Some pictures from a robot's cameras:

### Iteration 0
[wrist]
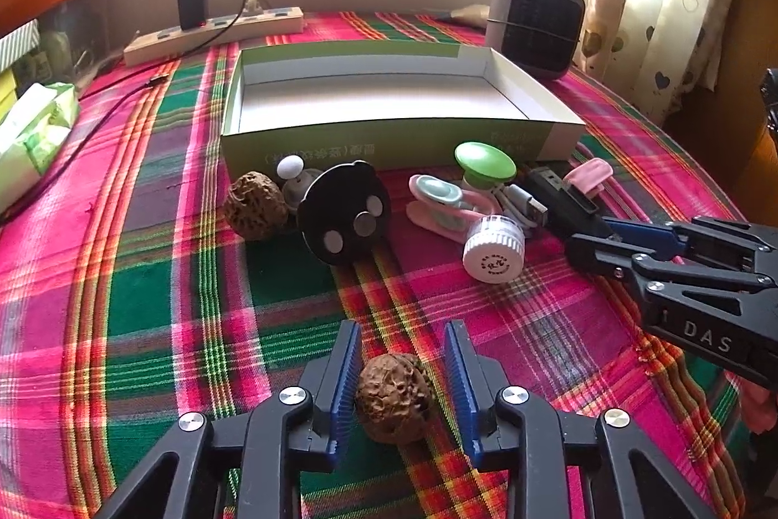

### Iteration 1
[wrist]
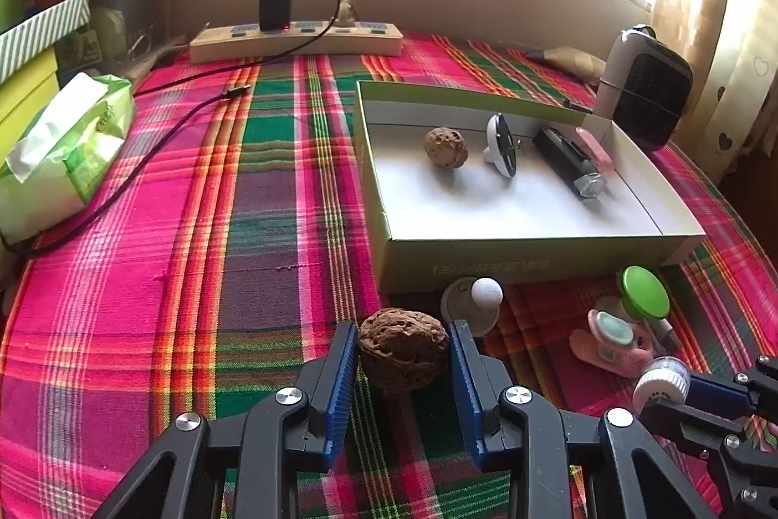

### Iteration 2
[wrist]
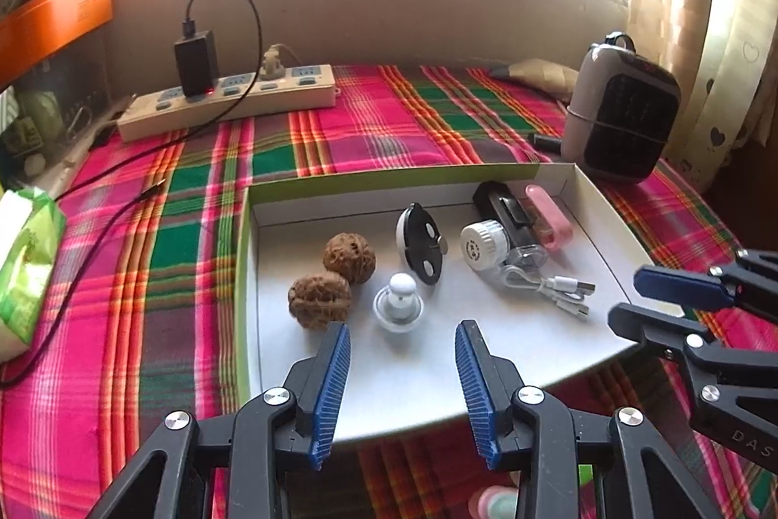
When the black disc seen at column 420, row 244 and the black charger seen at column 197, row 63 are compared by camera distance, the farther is the black charger.
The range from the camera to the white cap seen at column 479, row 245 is 7.5 inches.
